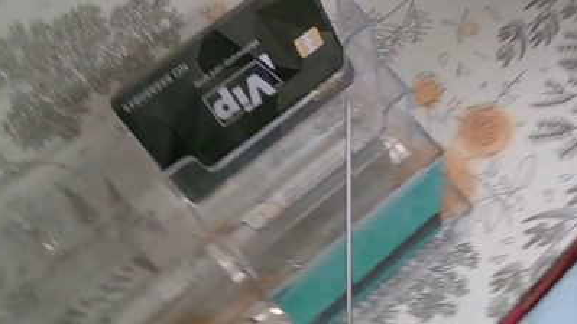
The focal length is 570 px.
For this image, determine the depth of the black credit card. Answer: 21.2 centimetres
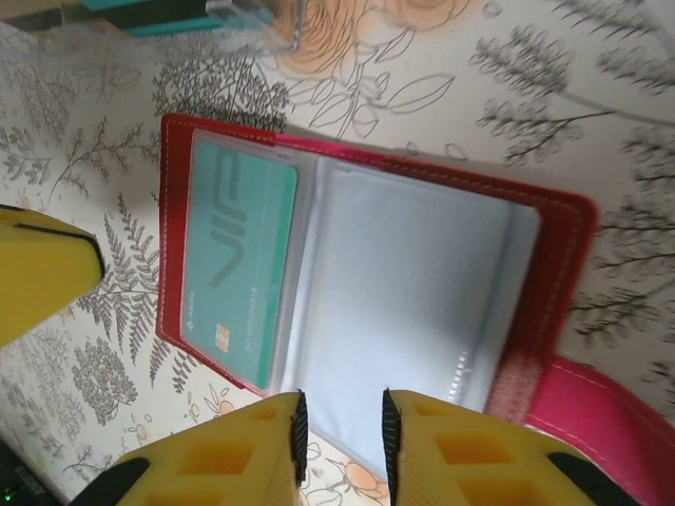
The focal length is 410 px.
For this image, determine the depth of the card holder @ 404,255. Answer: 11.9 centimetres
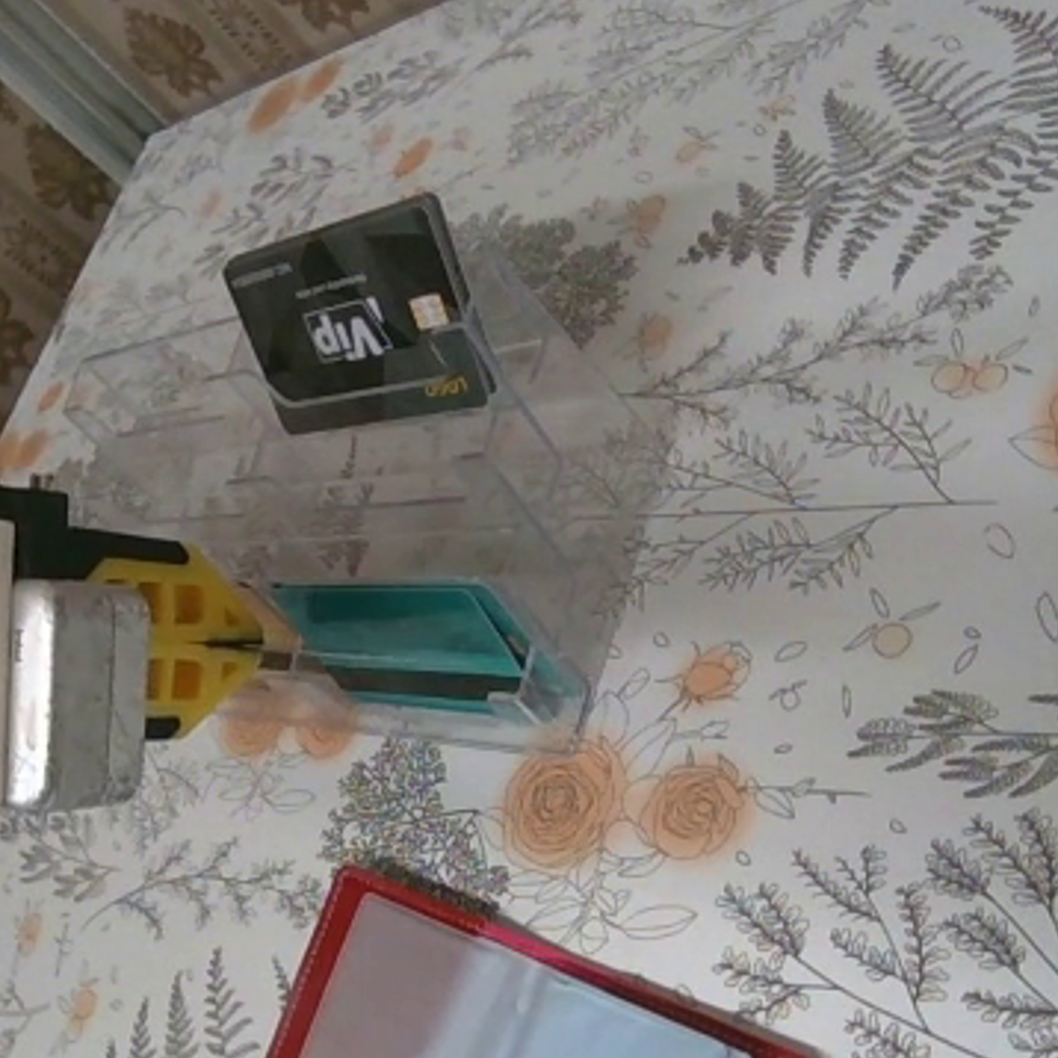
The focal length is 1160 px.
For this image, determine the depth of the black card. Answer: 32.6 centimetres
